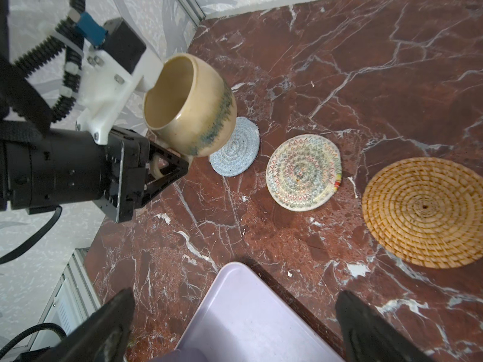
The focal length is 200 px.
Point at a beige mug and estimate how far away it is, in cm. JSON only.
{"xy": [190, 101], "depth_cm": 19.1}
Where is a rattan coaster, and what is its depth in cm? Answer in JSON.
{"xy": [433, 210], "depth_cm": 20.7}
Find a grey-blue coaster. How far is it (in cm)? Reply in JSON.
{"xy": [234, 157], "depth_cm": 36.1}
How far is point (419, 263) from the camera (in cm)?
20.1
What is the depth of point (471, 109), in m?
0.217
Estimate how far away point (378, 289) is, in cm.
21.6
